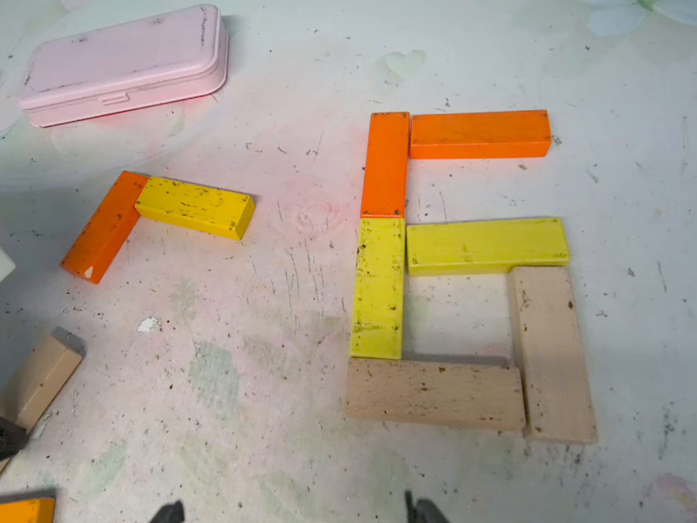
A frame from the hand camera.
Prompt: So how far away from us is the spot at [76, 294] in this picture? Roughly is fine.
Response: ~28 centimetres.

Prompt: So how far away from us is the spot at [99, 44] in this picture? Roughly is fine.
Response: ~37 centimetres.

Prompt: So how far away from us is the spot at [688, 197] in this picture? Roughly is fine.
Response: ~29 centimetres.

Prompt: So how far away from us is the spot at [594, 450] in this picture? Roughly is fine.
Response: ~22 centimetres.

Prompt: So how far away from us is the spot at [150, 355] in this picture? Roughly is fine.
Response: ~26 centimetres.

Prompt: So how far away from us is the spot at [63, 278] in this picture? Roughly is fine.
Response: ~29 centimetres.

